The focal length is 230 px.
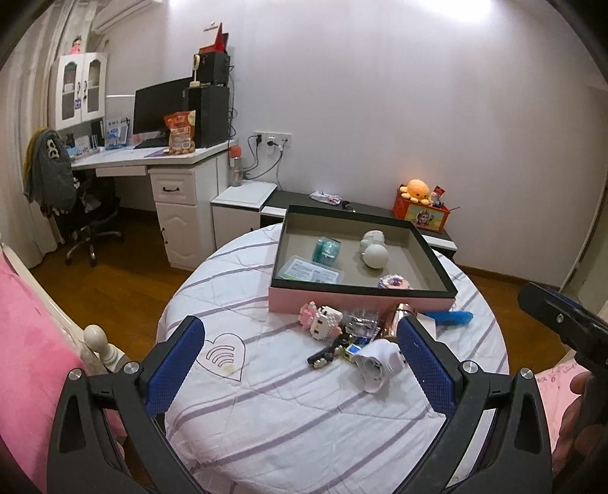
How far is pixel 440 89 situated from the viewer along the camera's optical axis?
1009mm

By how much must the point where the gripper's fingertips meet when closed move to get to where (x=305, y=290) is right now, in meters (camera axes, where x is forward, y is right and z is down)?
(0.166, 0.009, 0.017)

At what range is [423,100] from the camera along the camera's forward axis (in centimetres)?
108.3

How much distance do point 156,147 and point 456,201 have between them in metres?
2.13

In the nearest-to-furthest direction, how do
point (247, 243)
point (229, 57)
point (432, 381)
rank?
point (432, 381) < point (247, 243) < point (229, 57)

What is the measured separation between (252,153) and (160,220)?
0.74 meters

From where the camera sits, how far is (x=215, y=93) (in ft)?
3.40

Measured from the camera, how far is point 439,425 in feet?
0.58

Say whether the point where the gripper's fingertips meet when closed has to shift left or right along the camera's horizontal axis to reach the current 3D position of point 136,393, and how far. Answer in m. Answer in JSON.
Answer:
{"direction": "left", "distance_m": 0.050}

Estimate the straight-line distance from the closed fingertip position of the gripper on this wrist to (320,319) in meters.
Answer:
0.15

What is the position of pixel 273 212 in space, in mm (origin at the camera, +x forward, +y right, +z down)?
(1270, -139, -209)

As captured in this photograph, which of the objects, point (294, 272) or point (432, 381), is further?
point (294, 272)

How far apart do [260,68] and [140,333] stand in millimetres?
1677

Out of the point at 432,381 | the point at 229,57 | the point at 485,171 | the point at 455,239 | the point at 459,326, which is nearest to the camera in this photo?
the point at 432,381

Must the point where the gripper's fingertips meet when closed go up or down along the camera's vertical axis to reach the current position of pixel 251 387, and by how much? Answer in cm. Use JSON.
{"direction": "down", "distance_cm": 11.4}

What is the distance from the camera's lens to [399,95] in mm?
1105

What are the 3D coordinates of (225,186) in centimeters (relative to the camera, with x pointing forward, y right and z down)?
(142.2, -46.9, -41.2)

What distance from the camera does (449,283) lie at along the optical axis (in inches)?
12.49

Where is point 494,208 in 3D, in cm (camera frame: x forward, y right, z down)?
(133.2, 153.2, -32.7)

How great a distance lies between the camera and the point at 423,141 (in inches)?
48.34

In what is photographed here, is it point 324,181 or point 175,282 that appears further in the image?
point 324,181

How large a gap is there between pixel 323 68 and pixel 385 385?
152.1 centimetres

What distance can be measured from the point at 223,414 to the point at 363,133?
1493 millimetres

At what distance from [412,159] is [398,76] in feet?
1.82

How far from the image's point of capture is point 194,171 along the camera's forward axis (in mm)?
1027

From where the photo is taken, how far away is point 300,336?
28.8 cm

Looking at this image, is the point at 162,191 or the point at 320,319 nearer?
the point at 320,319
